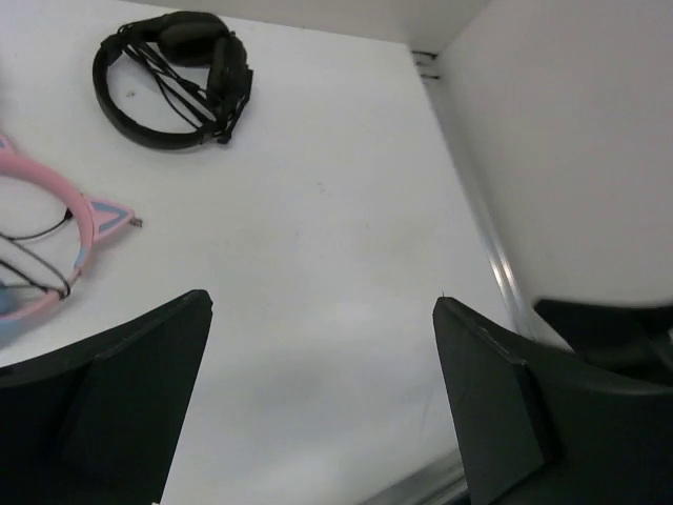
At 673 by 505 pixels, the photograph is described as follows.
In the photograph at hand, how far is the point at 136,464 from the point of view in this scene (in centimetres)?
10.0

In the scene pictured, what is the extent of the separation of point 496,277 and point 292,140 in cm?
42.3

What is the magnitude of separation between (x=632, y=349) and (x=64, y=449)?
345mm

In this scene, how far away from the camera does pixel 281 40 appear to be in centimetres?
65.0

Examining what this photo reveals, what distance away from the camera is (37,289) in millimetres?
392

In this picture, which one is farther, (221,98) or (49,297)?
(221,98)

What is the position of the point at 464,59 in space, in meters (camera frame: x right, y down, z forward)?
(0.255, -0.393, 0.819)

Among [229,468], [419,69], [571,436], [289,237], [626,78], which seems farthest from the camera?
[419,69]

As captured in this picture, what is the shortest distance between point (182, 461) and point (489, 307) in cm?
51.0

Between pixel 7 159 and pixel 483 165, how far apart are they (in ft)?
2.432

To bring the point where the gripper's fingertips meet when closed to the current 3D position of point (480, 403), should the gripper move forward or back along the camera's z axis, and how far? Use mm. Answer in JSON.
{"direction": "back", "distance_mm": 47}

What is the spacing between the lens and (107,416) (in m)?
0.087

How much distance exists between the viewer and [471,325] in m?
0.109

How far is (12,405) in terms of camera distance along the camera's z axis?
62 mm

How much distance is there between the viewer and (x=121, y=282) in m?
0.437

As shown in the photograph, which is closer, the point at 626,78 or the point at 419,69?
the point at 626,78

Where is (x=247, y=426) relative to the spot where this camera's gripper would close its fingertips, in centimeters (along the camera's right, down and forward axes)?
(-9.2, 17.1, 30.3)

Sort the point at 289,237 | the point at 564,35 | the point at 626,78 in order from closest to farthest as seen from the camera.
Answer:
the point at 289,237
the point at 626,78
the point at 564,35

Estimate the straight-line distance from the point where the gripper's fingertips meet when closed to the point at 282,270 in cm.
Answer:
38.6

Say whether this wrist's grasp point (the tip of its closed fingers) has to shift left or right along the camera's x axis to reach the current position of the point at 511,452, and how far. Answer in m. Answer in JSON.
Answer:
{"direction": "right", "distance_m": 0.042}

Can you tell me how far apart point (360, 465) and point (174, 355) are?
446 mm

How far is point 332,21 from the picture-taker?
0.688 meters

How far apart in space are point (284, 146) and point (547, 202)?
46.9cm

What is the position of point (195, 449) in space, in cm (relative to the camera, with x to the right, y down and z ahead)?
(-14.5, 19.9, 42.1)

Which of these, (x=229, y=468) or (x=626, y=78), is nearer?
(x=229, y=468)

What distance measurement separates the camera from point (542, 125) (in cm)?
71.2

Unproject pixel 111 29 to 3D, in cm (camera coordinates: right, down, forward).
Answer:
(-28.5, -28.7, 51.8)
